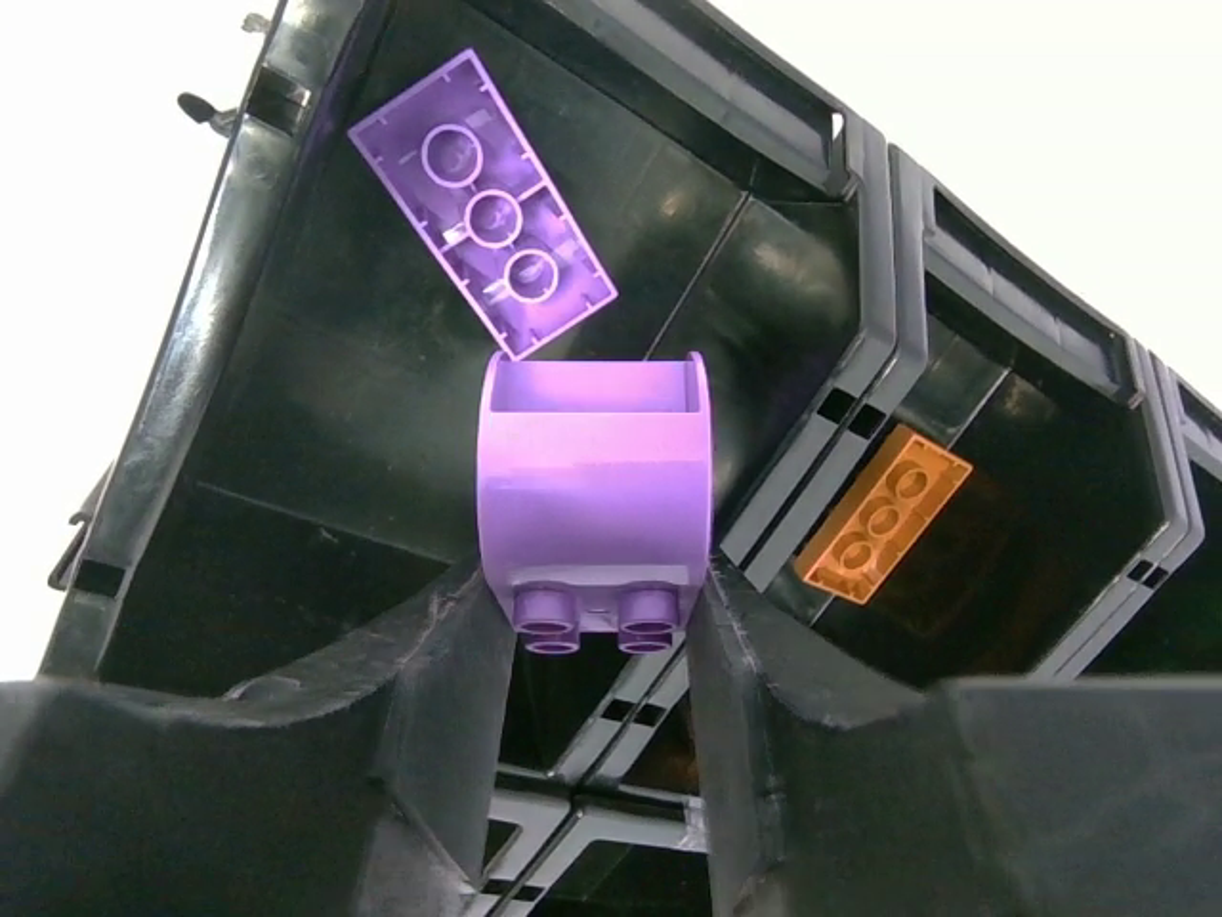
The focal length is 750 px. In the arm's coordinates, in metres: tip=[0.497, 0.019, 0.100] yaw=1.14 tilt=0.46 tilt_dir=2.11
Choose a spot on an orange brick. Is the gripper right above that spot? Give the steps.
Orange brick: at (905, 486)
Where the gripper would land: (599, 547)
Gap right in the picture ~ 0.126 m
Gap up in the picture ~ -0.049 m (measured parallel to the ground, though from here the point appears above the landing spot)
Picture right, in the arm's axes = (cos(yaw), sin(yaw)) = (cos(1.14), sin(1.14)) = (0.418, 0.909)
Picture up, in the arm's axes = (-sin(yaw), cos(yaw)) = (-0.909, 0.418)
Move = gap right * picture right + gap up * picture up = 0.126 * (0.418, 0.909) + (-0.049) * (-0.909, 0.418) = (0.097, 0.094) m
New position = tip + move = (0.497, 0.019) + (0.097, 0.094) = (0.594, 0.113) m
Distance to move = sqrt(0.097**2 + 0.094**2) = 0.135 m
Lined up (within 0.02 m)? 0.135 >= 0.02, so no
